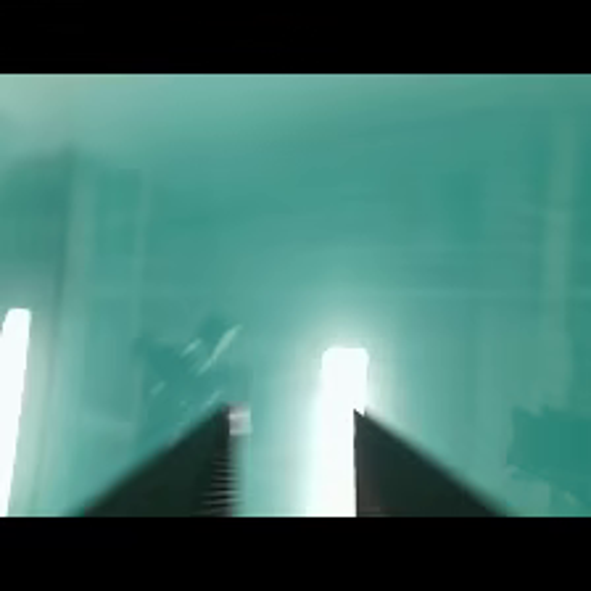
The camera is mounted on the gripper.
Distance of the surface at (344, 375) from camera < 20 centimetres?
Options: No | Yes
No

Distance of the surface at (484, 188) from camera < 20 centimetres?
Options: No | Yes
No

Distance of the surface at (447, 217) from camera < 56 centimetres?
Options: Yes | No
Yes

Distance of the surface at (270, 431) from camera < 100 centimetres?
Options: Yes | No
Yes

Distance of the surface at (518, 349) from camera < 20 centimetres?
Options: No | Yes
No

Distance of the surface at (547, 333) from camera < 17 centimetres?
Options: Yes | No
No

